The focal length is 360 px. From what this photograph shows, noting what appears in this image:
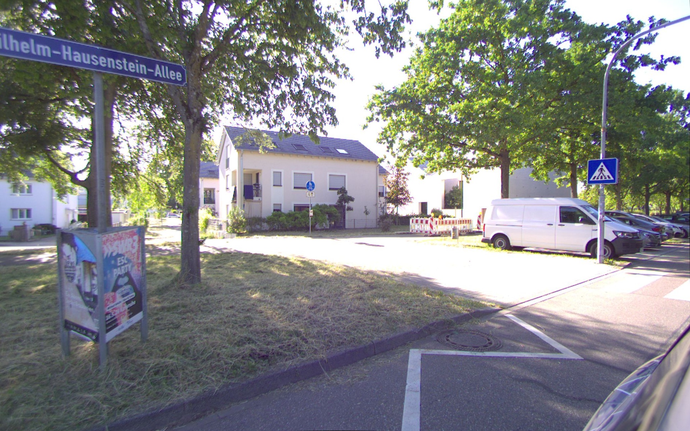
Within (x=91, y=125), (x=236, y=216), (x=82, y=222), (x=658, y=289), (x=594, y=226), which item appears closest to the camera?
(x=82, y=222)

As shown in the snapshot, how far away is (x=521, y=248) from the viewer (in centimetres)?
1501

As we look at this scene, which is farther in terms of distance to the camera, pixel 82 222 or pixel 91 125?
pixel 91 125

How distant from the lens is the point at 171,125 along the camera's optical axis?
678 inches

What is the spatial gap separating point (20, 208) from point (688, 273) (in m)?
53.6

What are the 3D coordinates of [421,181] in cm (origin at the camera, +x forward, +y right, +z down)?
(5792, 1310, -462)

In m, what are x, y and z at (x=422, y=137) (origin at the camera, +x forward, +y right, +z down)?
(20.42, 4.70, -4.07)

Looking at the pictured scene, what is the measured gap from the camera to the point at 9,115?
47.4 feet

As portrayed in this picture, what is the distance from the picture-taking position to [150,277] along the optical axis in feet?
22.4

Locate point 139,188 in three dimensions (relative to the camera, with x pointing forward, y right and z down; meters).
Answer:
(20.64, -11.65, -1.30)

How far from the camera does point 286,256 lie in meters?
10.5

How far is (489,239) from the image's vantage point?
48.6 feet

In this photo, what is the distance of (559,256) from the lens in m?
11.9

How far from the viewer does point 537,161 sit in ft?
84.4

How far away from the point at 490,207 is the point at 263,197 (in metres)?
21.5

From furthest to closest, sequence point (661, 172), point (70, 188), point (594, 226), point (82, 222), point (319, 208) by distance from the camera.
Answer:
point (661, 172), point (319, 208), point (70, 188), point (594, 226), point (82, 222)

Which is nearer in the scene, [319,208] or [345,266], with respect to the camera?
[345,266]

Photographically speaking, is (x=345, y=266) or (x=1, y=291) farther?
(x=345, y=266)

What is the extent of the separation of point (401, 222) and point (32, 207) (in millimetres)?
41414

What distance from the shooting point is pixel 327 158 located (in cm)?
3493

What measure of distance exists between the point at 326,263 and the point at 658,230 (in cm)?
1479

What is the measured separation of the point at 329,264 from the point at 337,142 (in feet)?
100

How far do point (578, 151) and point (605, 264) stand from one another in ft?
56.7
